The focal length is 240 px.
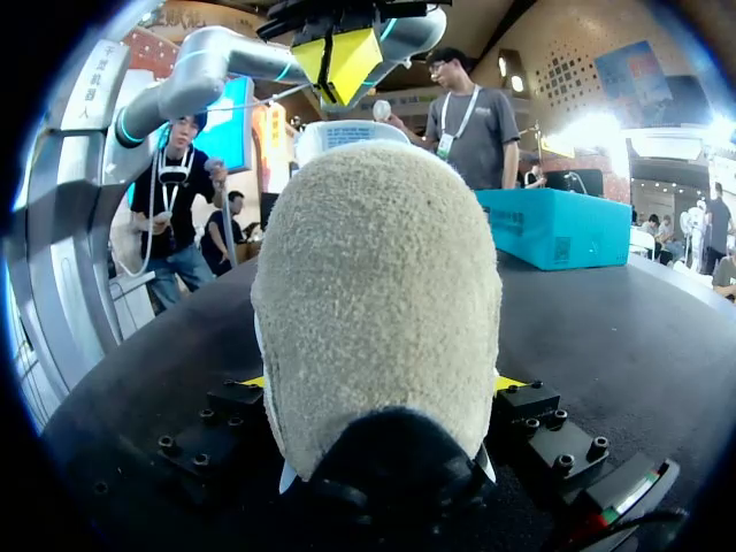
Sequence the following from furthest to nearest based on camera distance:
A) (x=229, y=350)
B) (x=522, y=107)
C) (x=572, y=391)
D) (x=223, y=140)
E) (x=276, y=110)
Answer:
(x=522, y=107) → (x=276, y=110) → (x=223, y=140) → (x=229, y=350) → (x=572, y=391)

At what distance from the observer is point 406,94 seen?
5180 mm

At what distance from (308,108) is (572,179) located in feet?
22.431

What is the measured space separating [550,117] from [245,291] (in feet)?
22.681

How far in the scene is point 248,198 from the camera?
3.407 metres

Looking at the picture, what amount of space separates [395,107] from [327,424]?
23.819ft

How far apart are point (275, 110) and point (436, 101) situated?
439.4 cm

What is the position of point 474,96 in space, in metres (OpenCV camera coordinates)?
(0.456, -0.950, 0.896)

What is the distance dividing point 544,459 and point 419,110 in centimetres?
703.3

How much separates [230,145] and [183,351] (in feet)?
4.894

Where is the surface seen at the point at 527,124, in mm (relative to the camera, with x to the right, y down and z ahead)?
(3563, -3952, 4305)

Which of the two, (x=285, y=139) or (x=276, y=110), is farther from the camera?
(x=285, y=139)

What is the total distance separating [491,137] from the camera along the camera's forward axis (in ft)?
3.101

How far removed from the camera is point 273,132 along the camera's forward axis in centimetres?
376.4

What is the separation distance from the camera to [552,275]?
327 mm

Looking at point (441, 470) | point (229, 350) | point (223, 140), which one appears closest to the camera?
point (441, 470)

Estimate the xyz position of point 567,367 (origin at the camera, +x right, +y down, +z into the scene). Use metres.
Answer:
(0.139, 0.064, 0.137)

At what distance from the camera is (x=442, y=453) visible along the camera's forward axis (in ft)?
0.135

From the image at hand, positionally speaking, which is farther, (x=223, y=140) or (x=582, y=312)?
(x=223, y=140)

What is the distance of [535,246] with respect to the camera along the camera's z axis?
37.1cm

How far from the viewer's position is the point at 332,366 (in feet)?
0.150

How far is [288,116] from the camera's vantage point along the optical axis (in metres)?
4.066

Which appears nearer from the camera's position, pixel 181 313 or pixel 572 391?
pixel 572 391
